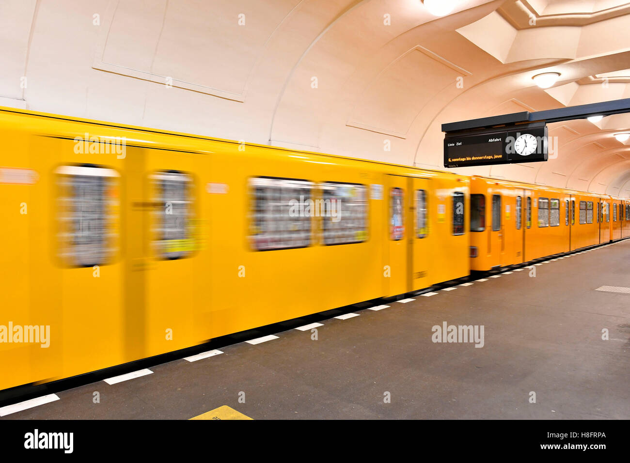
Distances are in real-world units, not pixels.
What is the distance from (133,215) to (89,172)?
0.61 meters

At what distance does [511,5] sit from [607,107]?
4483 mm

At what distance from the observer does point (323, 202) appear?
20.9 feet

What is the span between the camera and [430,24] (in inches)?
362

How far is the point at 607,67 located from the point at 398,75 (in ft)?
22.2

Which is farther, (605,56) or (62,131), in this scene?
(605,56)

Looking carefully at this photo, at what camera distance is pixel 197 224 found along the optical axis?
478cm

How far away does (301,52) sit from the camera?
888 centimetres

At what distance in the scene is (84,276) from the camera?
392 cm

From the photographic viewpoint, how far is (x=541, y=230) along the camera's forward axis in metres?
14.3

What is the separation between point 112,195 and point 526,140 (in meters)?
9.14

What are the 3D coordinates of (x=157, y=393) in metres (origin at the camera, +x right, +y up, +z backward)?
(-1.54, -1.59, -3.81)

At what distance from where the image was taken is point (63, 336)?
3799mm

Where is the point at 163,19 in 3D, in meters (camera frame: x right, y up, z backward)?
(-2.65, 3.71, -6.81)

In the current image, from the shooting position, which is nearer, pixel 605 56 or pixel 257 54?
pixel 257 54

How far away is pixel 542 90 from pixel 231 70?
1207cm

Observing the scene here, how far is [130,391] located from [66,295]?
1.14m

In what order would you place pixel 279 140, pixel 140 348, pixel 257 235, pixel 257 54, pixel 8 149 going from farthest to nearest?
pixel 279 140
pixel 257 54
pixel 257 235
pixel 140 348
pixel 8 149

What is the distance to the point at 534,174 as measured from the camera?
2444 centimetres

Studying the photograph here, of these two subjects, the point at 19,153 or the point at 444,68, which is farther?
the point at 444,68

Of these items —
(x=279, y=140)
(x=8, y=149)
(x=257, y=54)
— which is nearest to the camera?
(x=8, y=149)

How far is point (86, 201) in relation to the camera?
3.92m

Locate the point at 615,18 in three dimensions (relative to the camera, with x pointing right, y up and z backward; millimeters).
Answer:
(8266, 5868, -10703)
